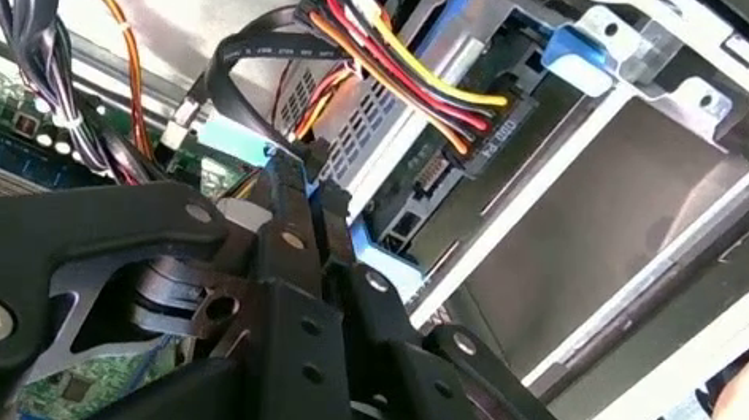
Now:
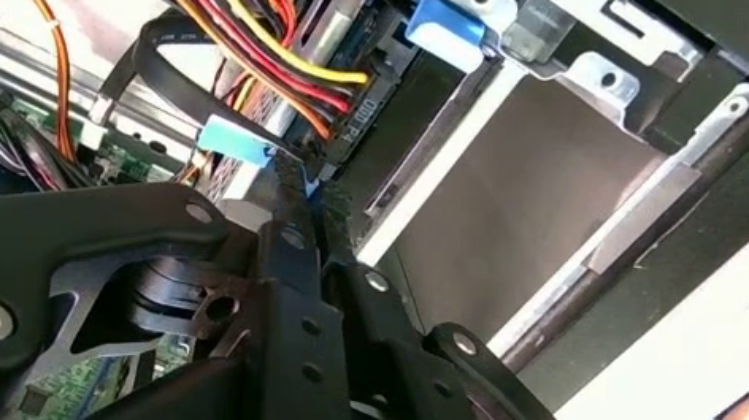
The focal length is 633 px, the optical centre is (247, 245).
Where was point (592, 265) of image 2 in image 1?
[679, 259]
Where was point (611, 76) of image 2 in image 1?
[709, 98]
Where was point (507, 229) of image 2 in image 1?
[566, 223]
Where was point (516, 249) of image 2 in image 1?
[578, 242]
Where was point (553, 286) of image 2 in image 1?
[640, 278]
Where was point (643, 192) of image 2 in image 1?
[728, 197]
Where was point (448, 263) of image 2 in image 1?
[503, 254]
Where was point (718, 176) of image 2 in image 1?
out of view
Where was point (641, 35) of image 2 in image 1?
out of view
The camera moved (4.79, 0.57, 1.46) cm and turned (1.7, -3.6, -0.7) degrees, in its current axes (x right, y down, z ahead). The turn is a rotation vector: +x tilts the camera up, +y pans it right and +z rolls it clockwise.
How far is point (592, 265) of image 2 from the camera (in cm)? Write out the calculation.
In image 1: (679, 259)
Lens distortion: small
With the camera's turn undone = (679, 259) rotated by (-1.7, 3.6, 0.7) degrees = (740, 285)
Parallax in x = 740 - 592 = 148 px
Pixels from centre = 740 - 247 = 493 px
Depth = (focal length * move right - pixels from centre * move ahead) / parallax = (633 * 4.79 - 493 * 1.46) / 148 = (3032.07 - 719.78) / 148 = 2312.29 / 148 = 15.6 cm
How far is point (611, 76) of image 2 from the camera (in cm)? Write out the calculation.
In image 1: (709, 98)
Lens distortion: small
With the camera's turn undone = (709, 98) rotated by (-1.7, 3.6, 0.7) degrees = (771, 117)
Parallax in x = 771 - 611 = 160 px
Pixels from centre = 771 - 247 = 524 px
Depth = (focal length * move right - pixels from centre * move ahead) / parallax = (633 * 4.79 - 524 * 1.46) / 160 = (3032.07 - 765.04) / 160 = 2267.03 / 160 = 14.2 cm
